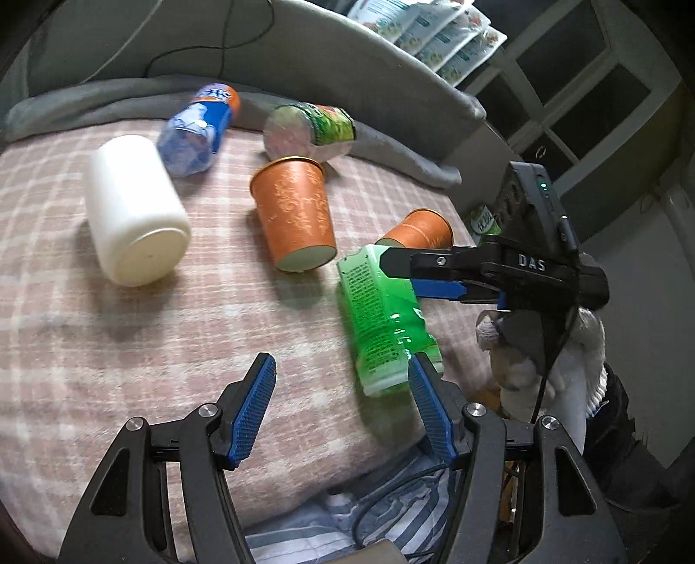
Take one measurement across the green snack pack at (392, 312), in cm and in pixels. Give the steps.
Physical span ≈ 5.3 cm
Endpoints: (352, 328), (417, 303)
Apparent span = sqrt((417 - 352)^2 + (328 - 303)^2) = 70 px
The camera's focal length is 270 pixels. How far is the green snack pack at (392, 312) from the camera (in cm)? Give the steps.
Depth = focal length * physical span / apparent span = 270 * 5.3 / 70 = 20.4 cm
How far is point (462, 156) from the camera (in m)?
0.526
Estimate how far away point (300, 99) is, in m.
0.324
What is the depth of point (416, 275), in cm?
15.1
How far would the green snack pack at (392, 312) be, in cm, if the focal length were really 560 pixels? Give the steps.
Depth = focal length * physical span / apparent span = 560 * 5.3 / 70 = 42.4 cm
